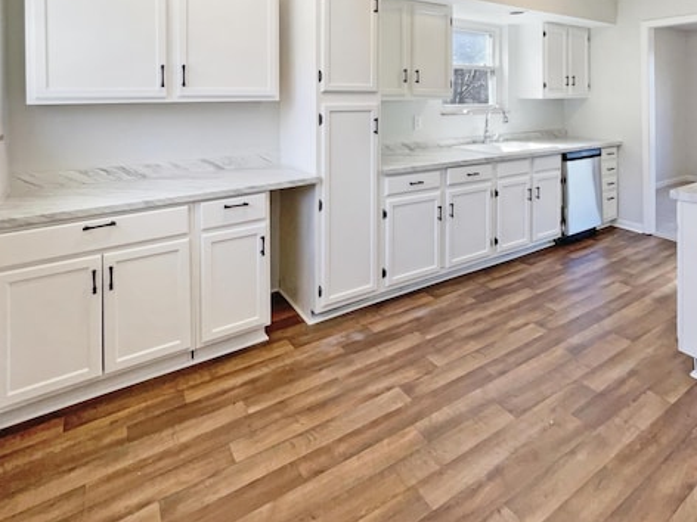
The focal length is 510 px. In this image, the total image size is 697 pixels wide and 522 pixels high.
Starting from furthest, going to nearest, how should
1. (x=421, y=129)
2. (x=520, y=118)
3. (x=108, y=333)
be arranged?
1. (x=520, y=118)
2. (x=421, y=129)
3. (x=108, y=333)

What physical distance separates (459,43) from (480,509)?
4.15 m

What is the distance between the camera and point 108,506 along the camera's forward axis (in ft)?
6.10

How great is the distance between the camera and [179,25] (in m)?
2.75

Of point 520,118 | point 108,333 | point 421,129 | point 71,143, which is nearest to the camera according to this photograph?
point 108,333

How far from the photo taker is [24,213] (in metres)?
2.24

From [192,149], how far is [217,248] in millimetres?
893

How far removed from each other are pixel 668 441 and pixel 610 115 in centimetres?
410

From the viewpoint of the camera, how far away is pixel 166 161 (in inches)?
126

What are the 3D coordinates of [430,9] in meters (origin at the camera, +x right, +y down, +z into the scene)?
(0.62, -1.90, 3.67)

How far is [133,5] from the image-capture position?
262cm

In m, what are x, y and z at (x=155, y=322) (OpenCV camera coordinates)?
(-0.94, 0.29, 2.61)

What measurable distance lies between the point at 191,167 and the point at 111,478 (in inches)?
74.9

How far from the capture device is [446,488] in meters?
1.83

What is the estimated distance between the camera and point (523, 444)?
80.2 inches

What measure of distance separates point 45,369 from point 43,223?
63cm

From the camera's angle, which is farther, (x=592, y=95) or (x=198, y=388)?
(x=592, y=95)

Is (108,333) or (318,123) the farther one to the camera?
(318,123)

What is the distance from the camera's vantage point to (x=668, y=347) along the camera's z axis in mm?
2721

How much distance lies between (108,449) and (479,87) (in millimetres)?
4306

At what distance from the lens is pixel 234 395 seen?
8.25 feet

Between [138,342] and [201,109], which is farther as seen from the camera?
[201,109]

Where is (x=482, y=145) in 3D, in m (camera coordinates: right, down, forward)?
(1.29, -1.12, 4.73)
